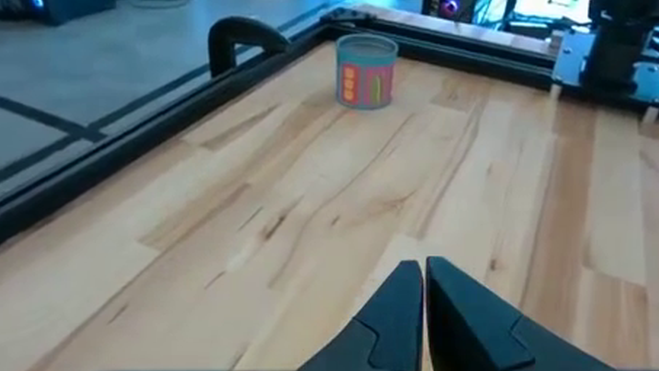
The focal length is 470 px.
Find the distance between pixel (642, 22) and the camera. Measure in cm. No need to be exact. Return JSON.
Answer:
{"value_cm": 47}
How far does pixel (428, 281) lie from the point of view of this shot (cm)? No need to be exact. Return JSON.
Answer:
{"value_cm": 9}
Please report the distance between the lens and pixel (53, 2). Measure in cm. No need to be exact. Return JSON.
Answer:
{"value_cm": 303}
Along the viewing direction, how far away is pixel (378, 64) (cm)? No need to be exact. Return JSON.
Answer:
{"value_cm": 47}
